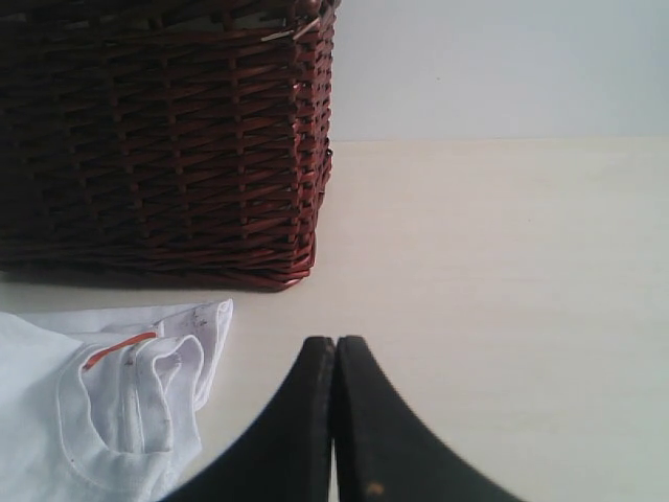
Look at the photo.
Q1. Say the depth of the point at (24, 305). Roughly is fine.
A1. 40 centimetres.

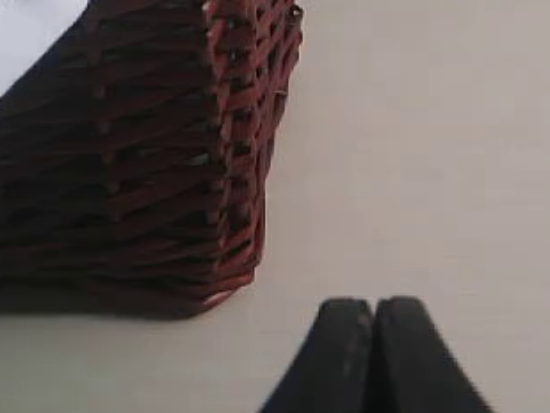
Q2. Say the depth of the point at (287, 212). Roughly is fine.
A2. 40 centimetres.

